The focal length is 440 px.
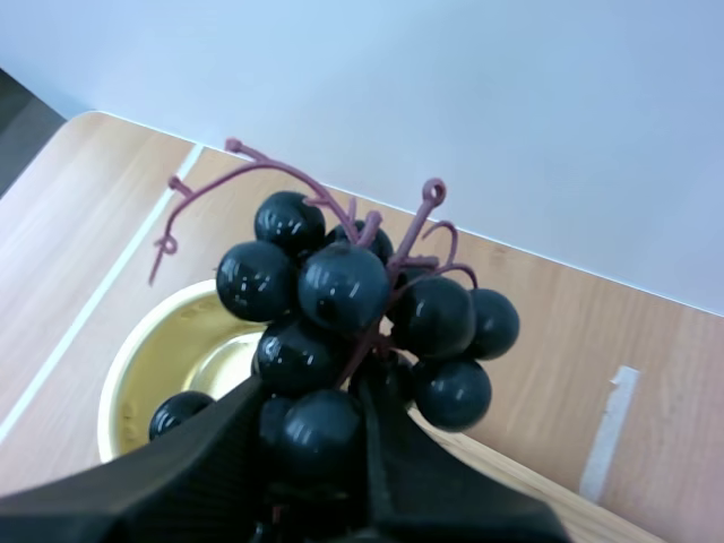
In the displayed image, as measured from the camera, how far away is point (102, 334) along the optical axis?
41.2 centimetres

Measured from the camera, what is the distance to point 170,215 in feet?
1.46

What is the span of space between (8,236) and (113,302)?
0.19 meters

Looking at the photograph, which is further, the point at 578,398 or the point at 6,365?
the point at 6,365

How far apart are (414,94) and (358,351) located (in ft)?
0.58

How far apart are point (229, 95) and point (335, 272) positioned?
0.30 metres

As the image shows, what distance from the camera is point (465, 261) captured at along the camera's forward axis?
1.162 ft

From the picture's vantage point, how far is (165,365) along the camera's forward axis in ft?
1.09

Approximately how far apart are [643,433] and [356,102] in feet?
0.92

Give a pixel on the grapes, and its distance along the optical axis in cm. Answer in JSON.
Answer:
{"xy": [352, 322], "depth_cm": 10.5}

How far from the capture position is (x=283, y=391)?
0.11 m

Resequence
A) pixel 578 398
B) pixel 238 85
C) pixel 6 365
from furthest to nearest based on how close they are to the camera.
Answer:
pixel 6 365
pixel 238 85
pixel 578 398

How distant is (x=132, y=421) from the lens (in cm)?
30.7

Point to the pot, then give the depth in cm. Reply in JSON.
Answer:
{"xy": [171, 362], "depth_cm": 33.8}

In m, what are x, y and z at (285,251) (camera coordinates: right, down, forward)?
(-0.021, -0.007, 0.118)

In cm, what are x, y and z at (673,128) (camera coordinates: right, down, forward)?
(13.1, -6.3, 18.5)

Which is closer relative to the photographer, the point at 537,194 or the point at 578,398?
the point at 537,194

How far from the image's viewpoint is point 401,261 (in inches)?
4.96

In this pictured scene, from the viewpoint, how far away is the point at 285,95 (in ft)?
1.01
